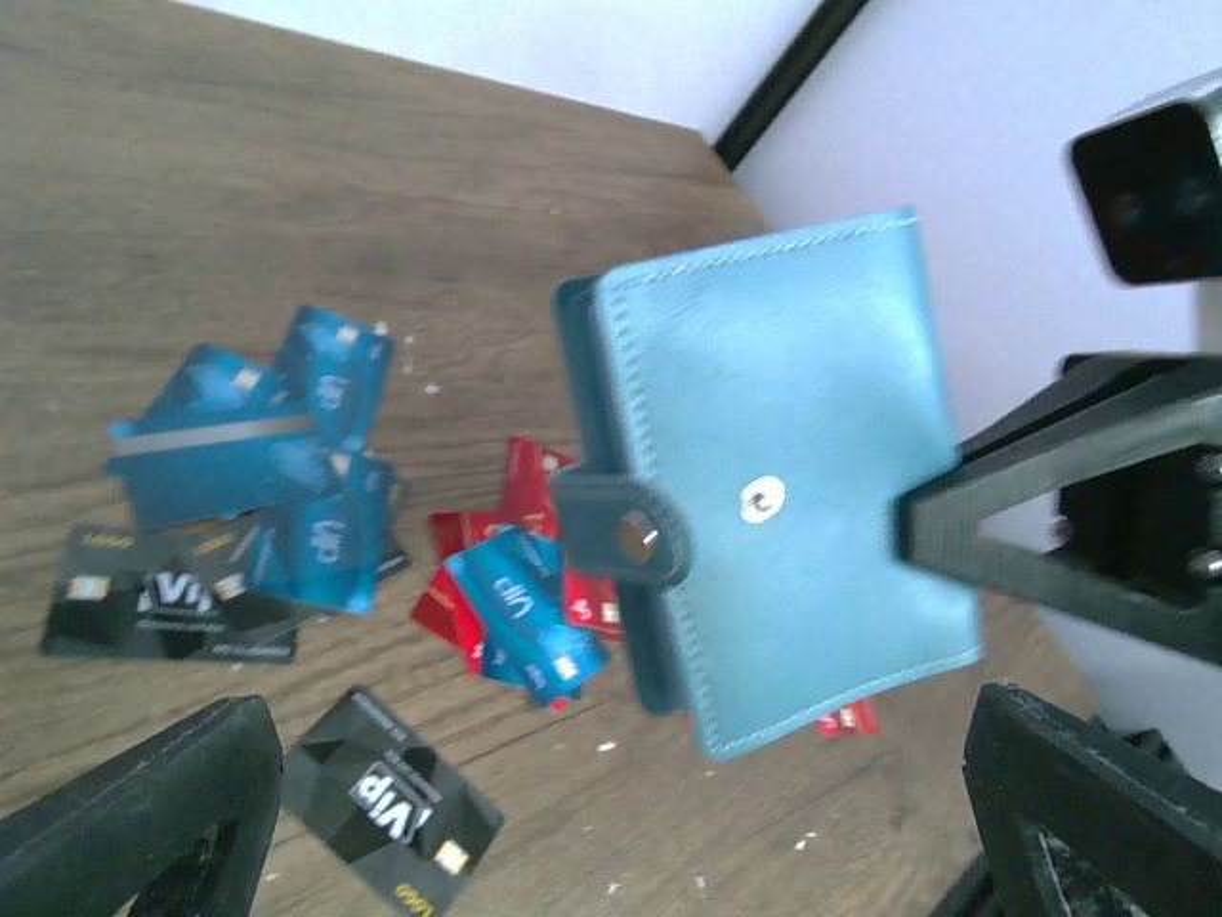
Ignoring perspective, the bigger of the card holder seen at 757,390 and the blue card seen at 333,362 is the card holder.
With respect to the black card seen at 401,816, the card holder seen at 757,390 is positioned to the right in the frame.
The card holder seen at 757,390 lies, in relation to the blue card seen at 333,362, on the right side of it in the image.
Distance to the camera of the card holder seen at 757,390, compared with the black card seen at 401,816: closer.
The depth of the card holder seen at 757,390 relative to the blue card seen at 333,362, from the camera's perspective: closer.
In this shot, the vertical image direction of the black card seen at 401,816 with respect to the blue card seen at 333,362 is down.
Vertical direction in the photo, the card holder seen at 757,390 to the black card seen at 401,816: down.
